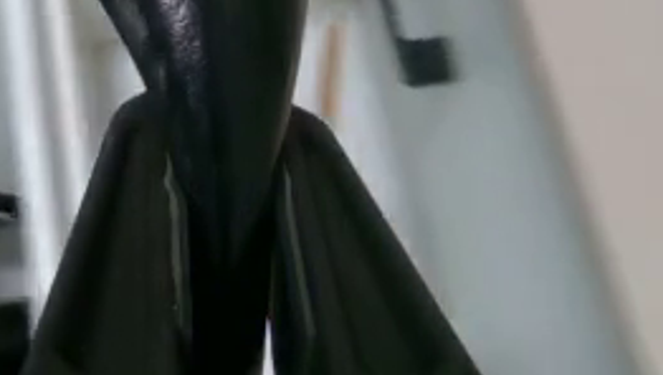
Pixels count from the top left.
Let me know the depth of the point at (411, 54). Answer in millimeters. Number only. -> 403
Which is farther from the spot the photo was taken from, the point at (325, 95) or the point at (656, 317)? -> point at (325, 95)
What distance separates the point at (325, 95) from the point at (633, 31), in millimeters? Number only. -> 440
depth check: the point at (522, 87) vs the point at (322, 24), which is farther -> point at (322, 24)
From where this photo was taken, how far away is the point at (633, 31), in millimeters? Number only. -> 276
